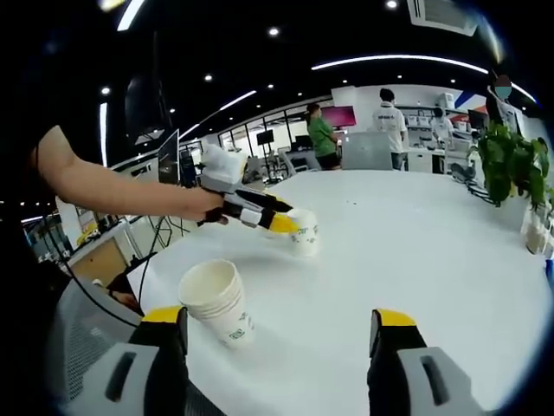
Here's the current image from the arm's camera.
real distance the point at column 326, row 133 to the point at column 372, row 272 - 89.9 in
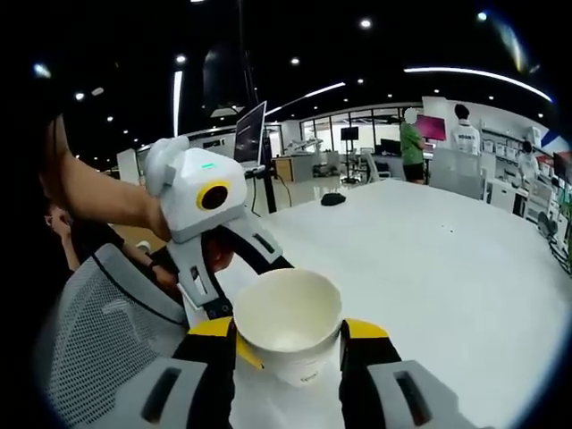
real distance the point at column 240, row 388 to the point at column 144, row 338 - 4.9 in
